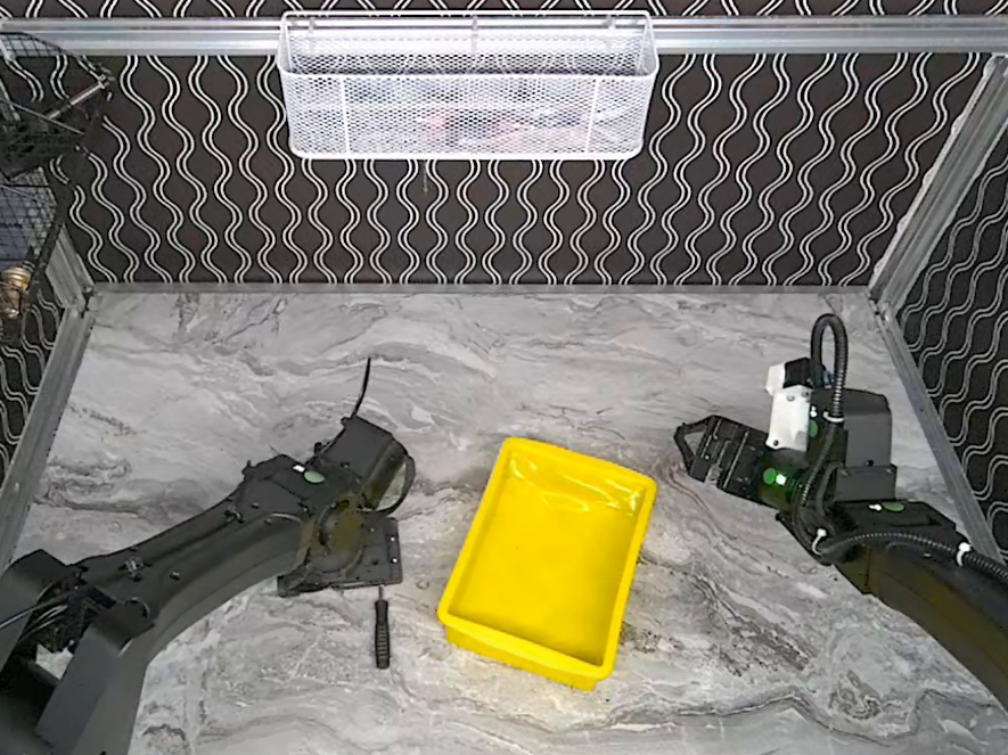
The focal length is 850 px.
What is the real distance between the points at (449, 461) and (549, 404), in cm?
15.8
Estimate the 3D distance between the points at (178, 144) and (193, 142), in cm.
1.9
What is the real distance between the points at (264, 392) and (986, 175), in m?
0.948
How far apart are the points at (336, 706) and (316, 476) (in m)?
0.327
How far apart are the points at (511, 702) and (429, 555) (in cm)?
18.7
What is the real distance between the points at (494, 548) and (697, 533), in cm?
23.9
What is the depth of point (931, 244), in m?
1.163
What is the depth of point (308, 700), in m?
0.868
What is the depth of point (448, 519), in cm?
100.1
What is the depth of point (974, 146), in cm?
104.1
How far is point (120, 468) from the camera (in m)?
1.045
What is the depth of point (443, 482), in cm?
103.0
